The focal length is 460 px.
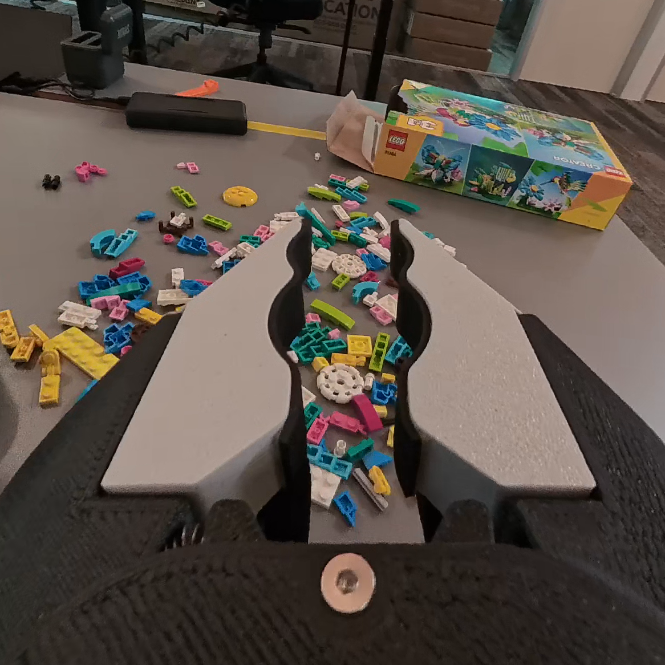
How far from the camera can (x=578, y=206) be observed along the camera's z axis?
1.520ft

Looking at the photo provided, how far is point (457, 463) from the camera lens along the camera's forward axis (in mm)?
70

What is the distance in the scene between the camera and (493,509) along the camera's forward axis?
0.067 m

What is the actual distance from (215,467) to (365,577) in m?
0.026

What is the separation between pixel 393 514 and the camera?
0.240 m

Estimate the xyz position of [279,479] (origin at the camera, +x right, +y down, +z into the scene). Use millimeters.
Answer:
(-8, 23, 79)

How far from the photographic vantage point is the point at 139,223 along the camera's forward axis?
375 millimetres

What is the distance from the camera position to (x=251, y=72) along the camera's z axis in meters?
2.206

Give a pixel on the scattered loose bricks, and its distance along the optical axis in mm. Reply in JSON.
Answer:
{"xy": [338, 357], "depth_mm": 298}

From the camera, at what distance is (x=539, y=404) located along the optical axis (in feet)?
0.250

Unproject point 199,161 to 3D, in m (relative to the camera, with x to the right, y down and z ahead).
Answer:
(-0.136, -0.178, 0.459)

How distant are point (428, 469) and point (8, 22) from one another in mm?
774

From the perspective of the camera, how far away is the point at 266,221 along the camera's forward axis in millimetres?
403
